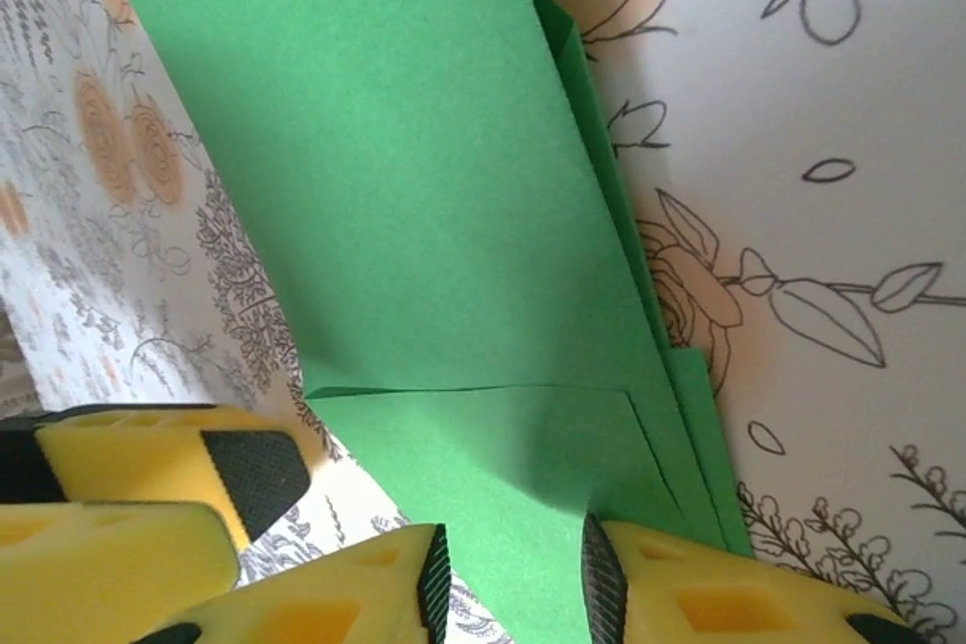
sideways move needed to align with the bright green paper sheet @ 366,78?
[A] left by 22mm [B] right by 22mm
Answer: [A] left by 22mm
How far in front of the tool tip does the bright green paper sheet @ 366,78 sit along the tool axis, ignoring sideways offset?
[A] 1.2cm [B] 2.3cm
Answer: [B] 2.3cm
